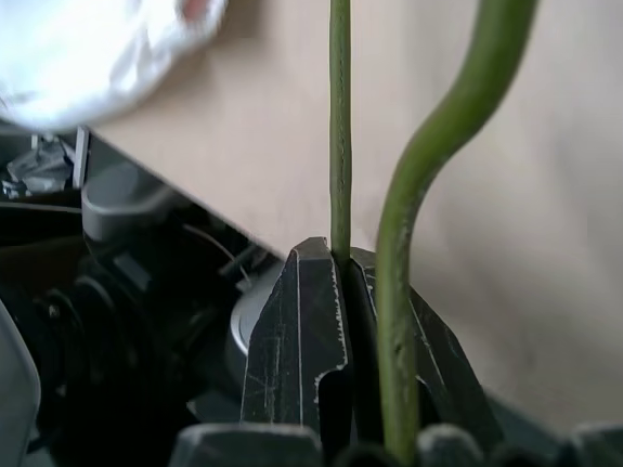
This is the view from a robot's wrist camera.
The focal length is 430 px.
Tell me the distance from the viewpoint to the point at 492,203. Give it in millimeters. Maybe 117 mm.
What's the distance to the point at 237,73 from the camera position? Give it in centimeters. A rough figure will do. The point at 237,73 sits about 16 cm away.
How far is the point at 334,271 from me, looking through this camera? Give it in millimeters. About 75 mm from the camera.
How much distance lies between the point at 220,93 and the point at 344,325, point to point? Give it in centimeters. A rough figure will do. Roughly 13 cm in a straight line.
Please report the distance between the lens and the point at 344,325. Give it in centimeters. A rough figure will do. 6 cm, roughly.
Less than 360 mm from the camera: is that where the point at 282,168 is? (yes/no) Yes.
